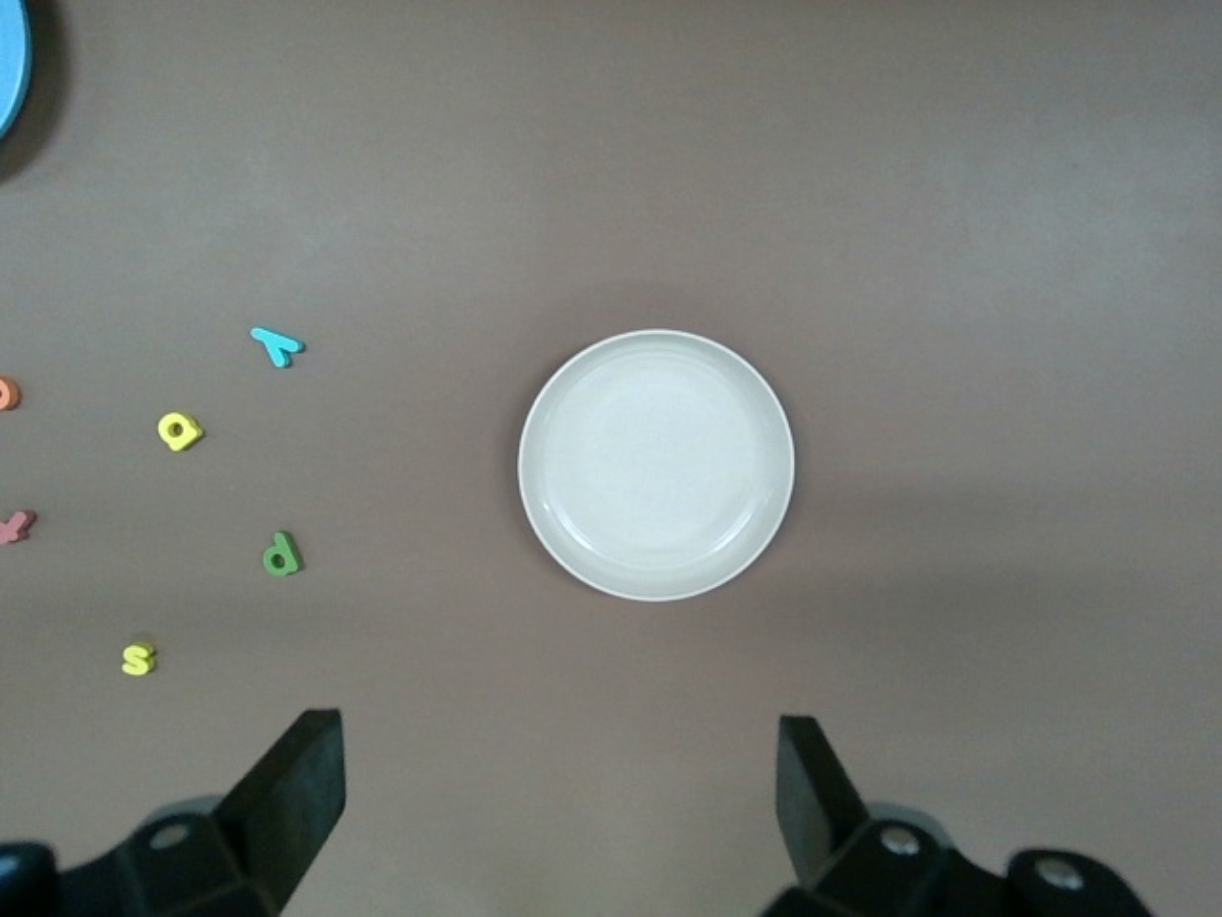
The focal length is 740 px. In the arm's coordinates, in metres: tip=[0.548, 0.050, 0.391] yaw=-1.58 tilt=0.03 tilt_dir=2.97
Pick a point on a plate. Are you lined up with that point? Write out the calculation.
Plate: pixel (655, 457)
Where the gripper would land: (598, 463)
Error right in the picture ≈ 0.042 m
Error up in the picture ≈ 0.003 m
Picture right, in the arm's axes = (cos(yaw), sin(yaw)) = (cos(-1.58), sin(-1.58)) = (-0.009, -1.000)
Picture up, in the arm's axes = (-sin(yaw), cos(yaw)) = (1.000, -0.009)
Move = error right * picture right + error up * picture up = 0.042 * (-0.009, -1.000) + 0.003 * (1.000, -0.009) = (0.003, -0.042) m
Goal = tip + move = (0.548, 0.050) + (0.003, -0.042) = (0.551, 0.008) m
Length of the move = sqrt(0.003^2 + (-0.042)^2) = 0.042 m
Lined up (within 0.02 m)? 0.042 >= 0.02, so no
